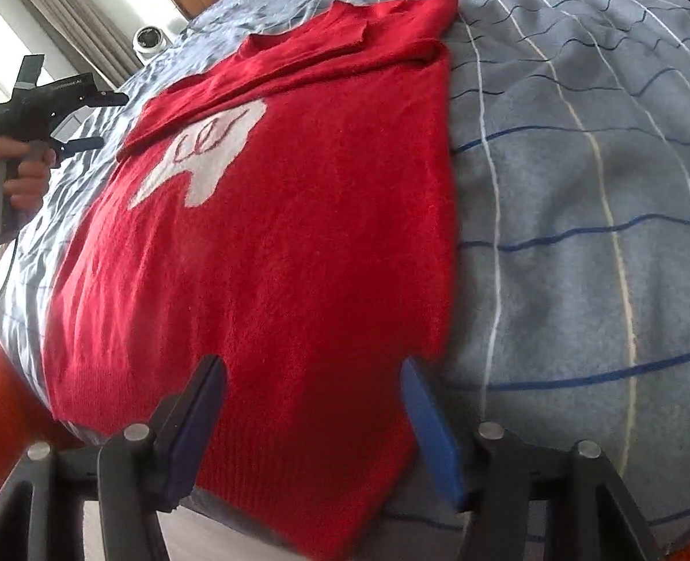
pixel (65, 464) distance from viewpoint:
57 millimeters
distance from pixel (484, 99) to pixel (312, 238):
118 millimeters
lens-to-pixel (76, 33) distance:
1463 millimeters
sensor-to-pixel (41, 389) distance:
242 millimeters
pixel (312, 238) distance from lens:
151 millimeters
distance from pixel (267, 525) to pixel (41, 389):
291 millimeters
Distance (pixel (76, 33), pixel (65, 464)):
2863 millimeters
